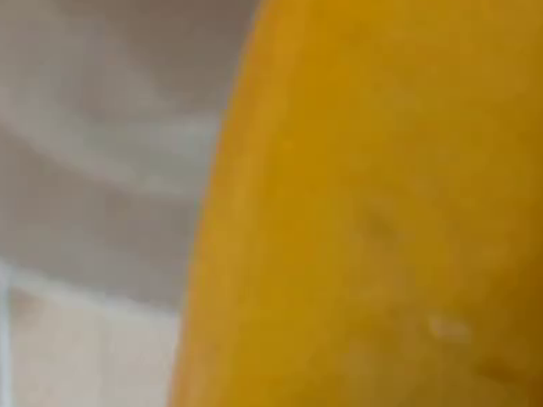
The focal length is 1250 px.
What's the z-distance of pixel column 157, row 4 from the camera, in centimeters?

22.1 centimetres

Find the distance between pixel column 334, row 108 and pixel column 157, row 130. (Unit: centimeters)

13.1 centimetres

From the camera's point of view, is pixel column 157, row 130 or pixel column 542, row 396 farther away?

Pixel column 157, row 130

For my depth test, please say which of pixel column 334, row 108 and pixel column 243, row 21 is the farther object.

Pixel column 243, row 21

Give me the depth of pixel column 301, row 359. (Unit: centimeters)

9.1 centimetres

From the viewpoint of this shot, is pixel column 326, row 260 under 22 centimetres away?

Yes

